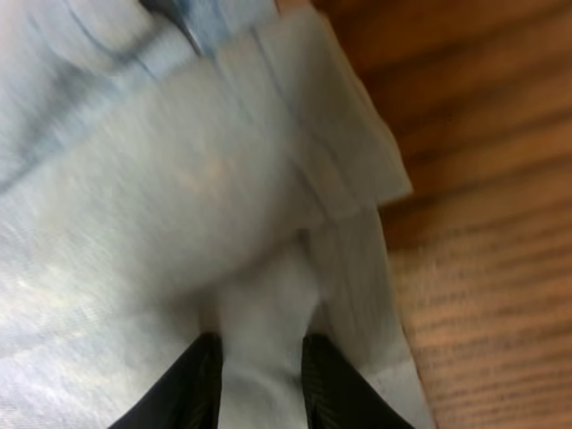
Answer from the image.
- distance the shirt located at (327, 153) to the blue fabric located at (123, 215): 44 millimetres
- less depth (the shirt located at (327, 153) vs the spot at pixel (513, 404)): the shirt located at (327, 153)
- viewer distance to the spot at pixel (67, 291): 89 millimetres
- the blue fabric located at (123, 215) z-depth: 80 millimetres
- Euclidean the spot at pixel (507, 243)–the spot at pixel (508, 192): 11 millimetres
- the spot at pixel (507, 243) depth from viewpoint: 80 millimetres
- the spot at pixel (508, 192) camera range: 75 millimetres
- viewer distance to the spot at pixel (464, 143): 71 millimetres
